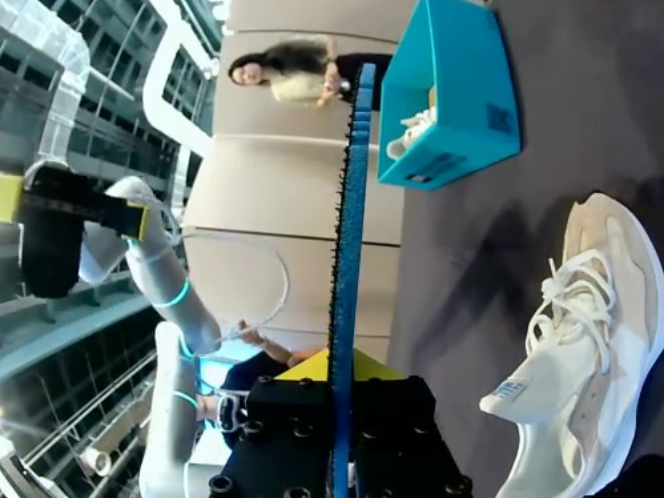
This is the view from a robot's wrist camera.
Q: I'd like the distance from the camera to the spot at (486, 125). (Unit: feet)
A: 1 foot
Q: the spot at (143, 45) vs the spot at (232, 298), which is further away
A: the spot at (143, 45)
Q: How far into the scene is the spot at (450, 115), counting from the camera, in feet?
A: 1 foot
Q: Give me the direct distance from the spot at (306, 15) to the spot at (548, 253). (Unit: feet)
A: 7 feet
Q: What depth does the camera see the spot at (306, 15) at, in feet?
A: 5 feet
